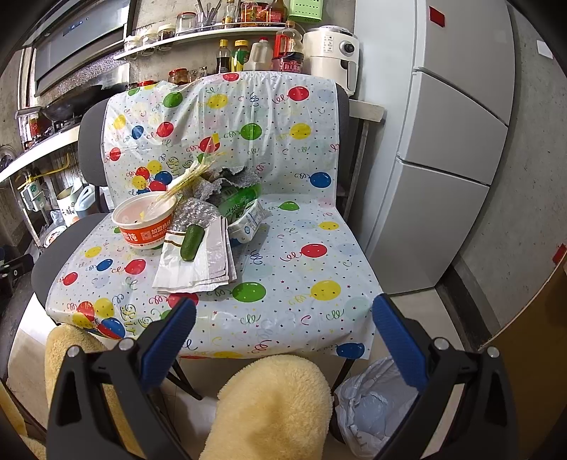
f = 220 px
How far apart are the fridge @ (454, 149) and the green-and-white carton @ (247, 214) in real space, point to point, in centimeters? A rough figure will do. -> 61 cm
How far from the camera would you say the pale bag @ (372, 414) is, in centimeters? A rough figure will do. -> 36 cm
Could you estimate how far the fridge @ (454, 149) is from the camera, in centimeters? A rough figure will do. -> 46 cm
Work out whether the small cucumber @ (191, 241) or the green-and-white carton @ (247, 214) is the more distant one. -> the green-and-white carton
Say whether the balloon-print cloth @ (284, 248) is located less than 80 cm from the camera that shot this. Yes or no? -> yes
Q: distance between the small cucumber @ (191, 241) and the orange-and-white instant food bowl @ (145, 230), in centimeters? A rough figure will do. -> 10 cm
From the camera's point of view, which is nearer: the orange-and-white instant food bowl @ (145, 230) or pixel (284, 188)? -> the orange-and-white instant food bowl @ (145, 230)
